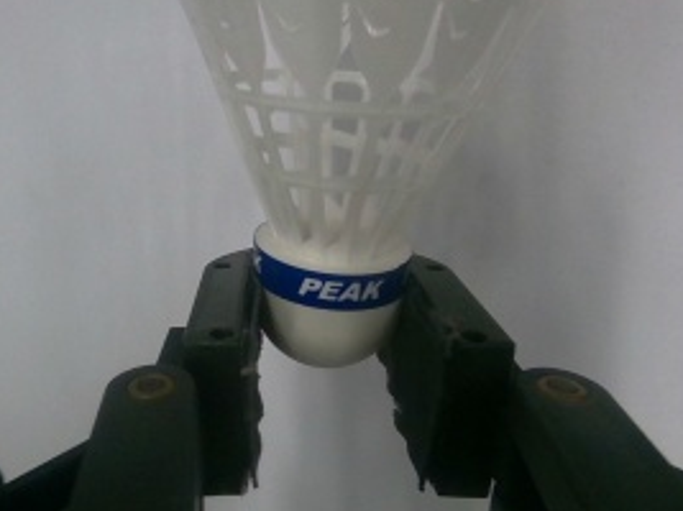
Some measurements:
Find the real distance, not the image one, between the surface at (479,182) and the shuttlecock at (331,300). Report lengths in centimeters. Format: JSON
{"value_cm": 11.7}
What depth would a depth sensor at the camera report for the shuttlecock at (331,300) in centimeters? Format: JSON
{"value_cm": 7.0}
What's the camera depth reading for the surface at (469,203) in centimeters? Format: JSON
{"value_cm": 17.6}
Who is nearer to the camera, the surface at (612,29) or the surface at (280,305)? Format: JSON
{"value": "surface at (280,305)"}
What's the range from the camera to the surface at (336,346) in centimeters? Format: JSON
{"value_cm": 7.6}
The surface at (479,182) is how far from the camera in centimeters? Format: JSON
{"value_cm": 17.6}
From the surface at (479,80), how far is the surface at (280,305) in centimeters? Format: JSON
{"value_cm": 3.6}
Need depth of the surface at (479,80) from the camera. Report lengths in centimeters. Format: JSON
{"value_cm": 6.1}
